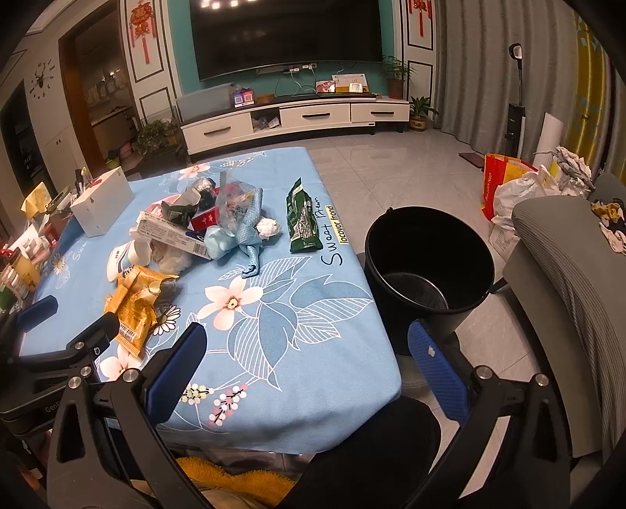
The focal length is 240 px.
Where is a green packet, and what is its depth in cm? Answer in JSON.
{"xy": [303, 219], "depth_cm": 38.1}
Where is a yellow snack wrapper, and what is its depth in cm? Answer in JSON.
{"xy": [135, 302], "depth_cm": 25.5}
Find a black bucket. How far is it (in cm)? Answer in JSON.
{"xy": [429, 262], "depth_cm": 44.0}
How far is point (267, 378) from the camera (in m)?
0.23
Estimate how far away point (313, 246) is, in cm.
36.5
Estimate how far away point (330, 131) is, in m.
1.94
